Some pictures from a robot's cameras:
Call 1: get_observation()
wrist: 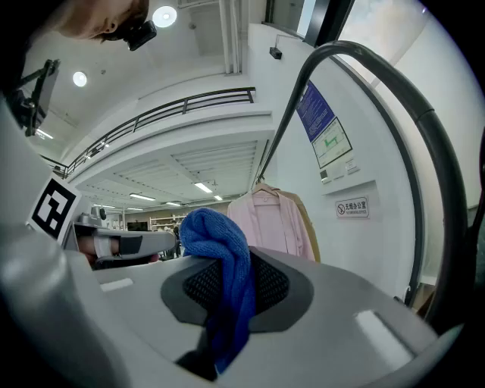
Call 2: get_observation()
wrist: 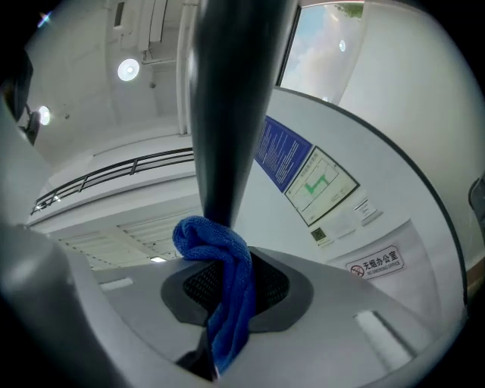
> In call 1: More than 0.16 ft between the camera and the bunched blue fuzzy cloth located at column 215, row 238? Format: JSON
{"answer": true}
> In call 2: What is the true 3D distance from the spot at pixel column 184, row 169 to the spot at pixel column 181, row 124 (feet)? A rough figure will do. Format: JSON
{"answer_ft": 6}
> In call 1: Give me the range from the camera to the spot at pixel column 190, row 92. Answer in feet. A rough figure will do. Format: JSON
{"answer_ft": 6}
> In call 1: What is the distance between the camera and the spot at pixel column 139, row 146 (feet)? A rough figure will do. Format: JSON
{"answer_ft": 5}
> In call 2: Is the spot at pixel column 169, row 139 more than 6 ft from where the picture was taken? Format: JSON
{"answer": true}
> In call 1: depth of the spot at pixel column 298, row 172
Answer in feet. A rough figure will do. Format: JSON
{"answer_ft": 3}
